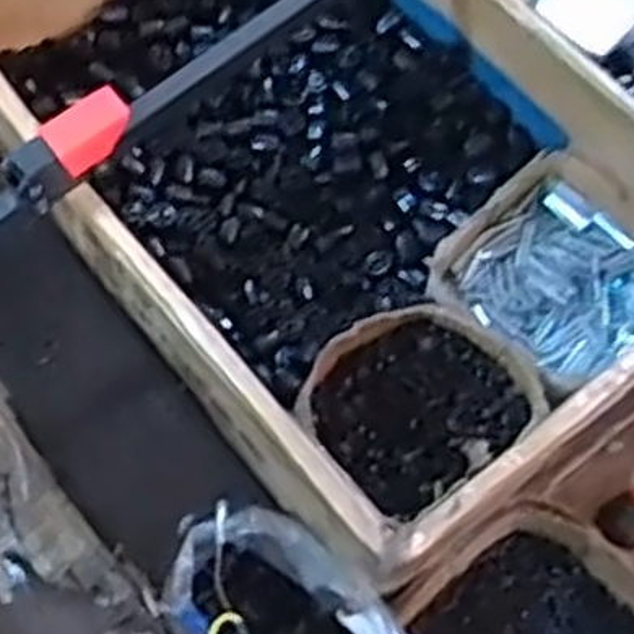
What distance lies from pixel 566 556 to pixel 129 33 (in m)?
0.53

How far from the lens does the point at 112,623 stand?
0.67 meters

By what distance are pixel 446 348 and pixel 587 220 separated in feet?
0.54

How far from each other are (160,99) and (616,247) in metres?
0.38

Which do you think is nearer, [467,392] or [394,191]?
[467,392]

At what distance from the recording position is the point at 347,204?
0.93 m

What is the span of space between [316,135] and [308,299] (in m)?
0.14

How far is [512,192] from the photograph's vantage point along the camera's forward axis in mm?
871

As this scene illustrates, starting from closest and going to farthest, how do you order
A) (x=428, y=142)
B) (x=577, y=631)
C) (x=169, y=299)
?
(x=169, y=299) < (x=577, y=631) < (x=428, y=142)

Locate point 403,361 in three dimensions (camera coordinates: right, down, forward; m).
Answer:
(0.063, 0.032, 0.849)

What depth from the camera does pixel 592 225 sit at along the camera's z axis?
90.1cm

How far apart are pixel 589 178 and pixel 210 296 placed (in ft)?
1.00

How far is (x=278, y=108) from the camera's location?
3.037 ft

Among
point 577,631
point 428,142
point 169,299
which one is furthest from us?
point 428,142

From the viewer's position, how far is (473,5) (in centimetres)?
85.3

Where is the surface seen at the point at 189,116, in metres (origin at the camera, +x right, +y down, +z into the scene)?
(-0.103, -0.163, 0.910)

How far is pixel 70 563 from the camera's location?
0.67 m

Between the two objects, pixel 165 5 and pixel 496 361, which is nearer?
pixel 496 361

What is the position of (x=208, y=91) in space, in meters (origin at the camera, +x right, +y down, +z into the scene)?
(-0.088, -0.183, 0.911)

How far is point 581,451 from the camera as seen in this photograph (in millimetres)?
890

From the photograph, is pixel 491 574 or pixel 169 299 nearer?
pixel 169 299

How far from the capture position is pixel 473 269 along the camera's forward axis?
2.959 feet

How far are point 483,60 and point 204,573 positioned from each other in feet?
1.50
